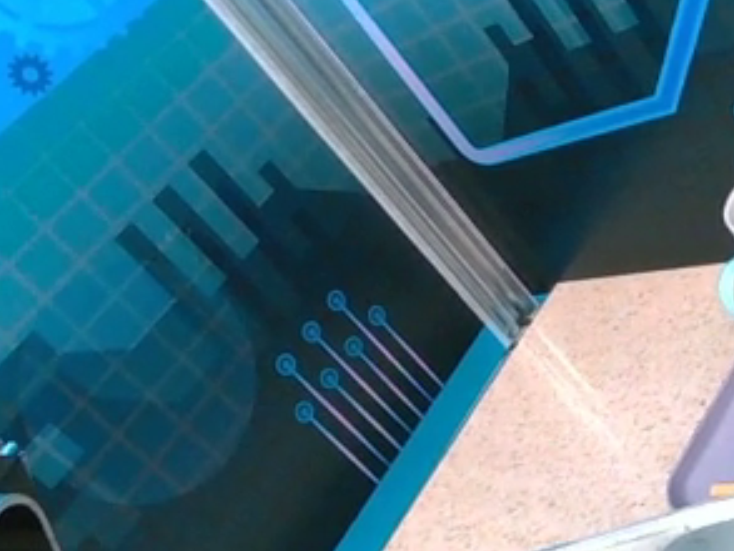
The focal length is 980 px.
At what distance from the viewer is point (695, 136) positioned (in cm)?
67.2

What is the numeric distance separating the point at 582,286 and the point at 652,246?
94mm

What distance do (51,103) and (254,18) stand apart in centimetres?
17.7

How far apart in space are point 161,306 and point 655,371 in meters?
0.377

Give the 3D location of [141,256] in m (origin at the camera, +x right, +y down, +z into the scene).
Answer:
(-0.170, -0.014, 0.773)

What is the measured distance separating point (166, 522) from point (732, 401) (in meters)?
0.427

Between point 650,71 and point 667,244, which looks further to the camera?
point 667,244

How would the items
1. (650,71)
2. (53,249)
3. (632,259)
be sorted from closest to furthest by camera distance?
(650,71)
(53,249)
(632,259)

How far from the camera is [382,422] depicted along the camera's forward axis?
34.52 inches

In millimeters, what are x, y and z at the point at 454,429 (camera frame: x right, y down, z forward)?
(77, 133, 850)

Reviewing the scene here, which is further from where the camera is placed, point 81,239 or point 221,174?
point 221,174

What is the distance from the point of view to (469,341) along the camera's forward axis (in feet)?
3.083

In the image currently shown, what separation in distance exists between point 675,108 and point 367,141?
29.5cm

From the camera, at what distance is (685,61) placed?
2.070 ft

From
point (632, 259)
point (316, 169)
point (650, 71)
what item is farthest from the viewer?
point (316, 169)

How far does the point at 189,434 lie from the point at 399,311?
0.224m

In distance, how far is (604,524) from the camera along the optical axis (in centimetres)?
61.8

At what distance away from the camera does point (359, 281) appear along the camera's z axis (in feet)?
2.881

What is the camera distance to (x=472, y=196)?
0.882 m

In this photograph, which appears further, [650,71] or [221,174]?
[221,174]

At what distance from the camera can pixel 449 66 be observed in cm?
77.5

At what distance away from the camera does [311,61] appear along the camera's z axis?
846 mm

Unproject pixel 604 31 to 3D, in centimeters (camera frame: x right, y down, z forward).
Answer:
(16.2, -16.7, 65.4)
